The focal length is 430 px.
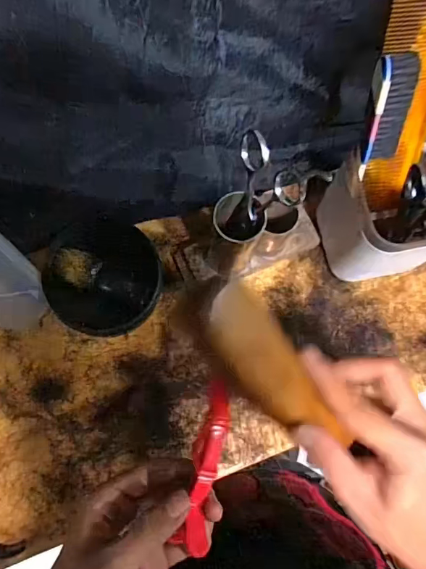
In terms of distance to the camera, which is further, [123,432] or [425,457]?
[123,432]

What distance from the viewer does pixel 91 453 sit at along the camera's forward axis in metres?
0.357

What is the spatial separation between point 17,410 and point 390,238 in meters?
0.333

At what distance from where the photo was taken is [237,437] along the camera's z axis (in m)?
0.368

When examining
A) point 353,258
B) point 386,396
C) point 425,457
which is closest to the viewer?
point 425,457

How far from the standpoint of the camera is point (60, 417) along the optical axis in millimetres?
363

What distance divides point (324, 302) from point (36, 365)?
0.880ft

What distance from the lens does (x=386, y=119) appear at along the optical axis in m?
0.331

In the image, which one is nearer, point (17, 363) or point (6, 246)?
point (6, 246)

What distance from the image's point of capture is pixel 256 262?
0.398m

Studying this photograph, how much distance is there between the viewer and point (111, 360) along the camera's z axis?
380mm

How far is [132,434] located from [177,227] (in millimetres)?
198

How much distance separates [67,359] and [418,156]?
0.328m

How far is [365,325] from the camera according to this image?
0.403 m

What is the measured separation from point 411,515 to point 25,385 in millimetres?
308

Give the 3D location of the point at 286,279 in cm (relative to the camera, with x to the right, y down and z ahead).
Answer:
(6.6, -0.2, 41.1)

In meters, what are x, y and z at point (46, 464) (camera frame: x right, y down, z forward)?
(-0.146, 0.158, 0.352)

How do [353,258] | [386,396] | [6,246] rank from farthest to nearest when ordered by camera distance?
1. [353,258]
2. [6,246]
3. [386,396]

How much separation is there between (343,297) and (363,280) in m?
0.025

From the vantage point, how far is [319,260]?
41.7cm

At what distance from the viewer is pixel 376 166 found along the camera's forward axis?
0.364 meters

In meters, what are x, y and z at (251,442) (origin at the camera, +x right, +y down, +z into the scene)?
(0.032, 0.139, 0.367)

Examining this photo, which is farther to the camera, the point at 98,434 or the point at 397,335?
the point at 397,335
